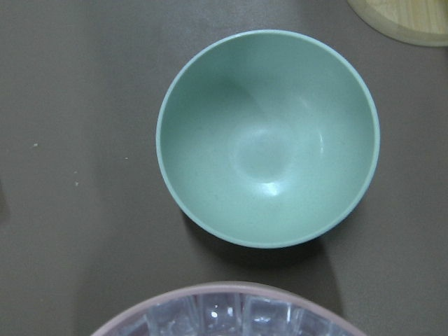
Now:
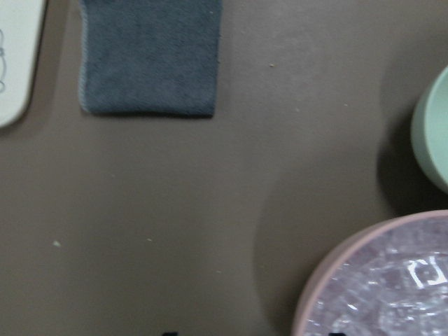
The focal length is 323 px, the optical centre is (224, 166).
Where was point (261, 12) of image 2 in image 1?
[11, 93]
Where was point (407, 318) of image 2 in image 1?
out of view
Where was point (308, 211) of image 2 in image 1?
[122, 294]
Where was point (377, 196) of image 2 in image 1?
[193, 249]
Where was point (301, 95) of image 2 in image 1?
[76, 166]
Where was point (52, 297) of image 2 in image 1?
out of view
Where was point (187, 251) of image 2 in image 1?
out of view
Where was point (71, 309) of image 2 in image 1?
out of view
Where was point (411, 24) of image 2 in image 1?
[172, 40]
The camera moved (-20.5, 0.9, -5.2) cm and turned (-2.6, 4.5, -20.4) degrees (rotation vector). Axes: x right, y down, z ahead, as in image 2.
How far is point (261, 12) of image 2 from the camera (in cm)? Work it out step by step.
Same point in image 1: (11, 93)
Lens distortion: small
Corrected for the turn = (11, 93) rotated by (2.6, -4.5, 20.4) degrees = (14, -6)
Shift in x = 14 − 261 = -247 px
Pixels from centre = 14 − 224 = -210 px
Depth = (focal length × move right − pixels from centre × move ahead) / shift = (323 × (-20.5) − (-210) × (-5.2)) / (-247) = (-6621.5 − 1092) / (-247) = -7713.5 / (-247) = 31.2 cm
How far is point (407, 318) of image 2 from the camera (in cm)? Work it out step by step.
Same point in image 1: out of view, so can't triangulate
Depth ≈ 23.7 cm
